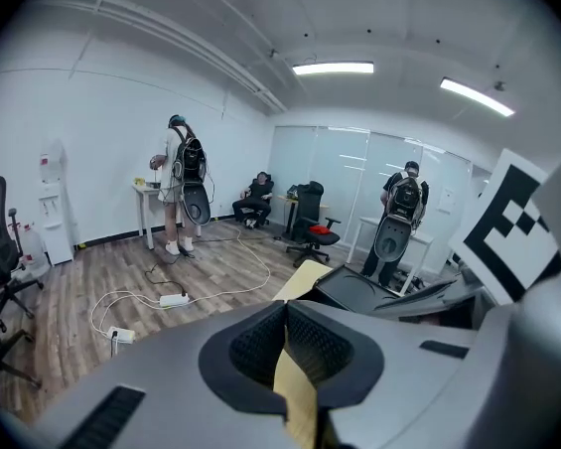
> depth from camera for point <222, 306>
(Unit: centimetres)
103.3 centimetres
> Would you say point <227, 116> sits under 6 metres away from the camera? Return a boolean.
True
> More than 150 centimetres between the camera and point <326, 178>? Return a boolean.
True
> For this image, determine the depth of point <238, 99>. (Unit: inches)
95.8 inches
